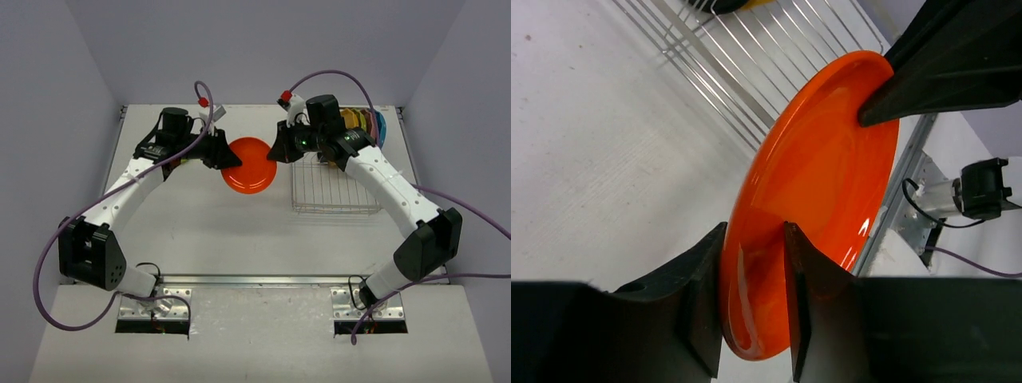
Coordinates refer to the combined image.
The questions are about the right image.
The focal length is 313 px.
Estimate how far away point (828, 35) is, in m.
0.558
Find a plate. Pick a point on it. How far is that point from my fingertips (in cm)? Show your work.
Where the fingertips would meet: at (756, 230), depth ≈ 14.9 cm
Plate: at (830, 176), depth ≈ 17.6 cm
Forward = object depth - fingertip depth = 17.6 - 14.9 = 2.7 cm
Right of the fingertips ≈ 4.1 cm
Down from the fingertips ≈ -2.7 cm
Distance = sqrt(forward^2 + right^2 + down^2) = sqrt(2.7^2 + 4.1^2 + (-2.7)^2) = 5.6 cm
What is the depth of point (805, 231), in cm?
17.1
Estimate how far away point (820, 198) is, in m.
0.175
